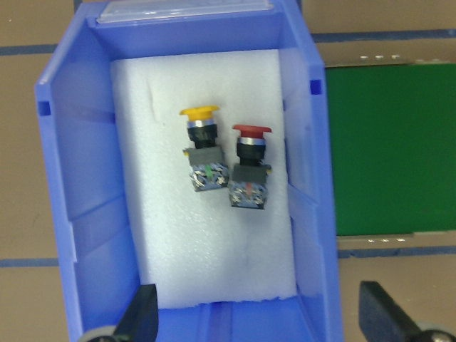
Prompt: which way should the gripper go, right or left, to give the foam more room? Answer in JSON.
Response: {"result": "right"}

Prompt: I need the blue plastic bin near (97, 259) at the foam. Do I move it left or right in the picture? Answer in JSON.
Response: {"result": "right"}

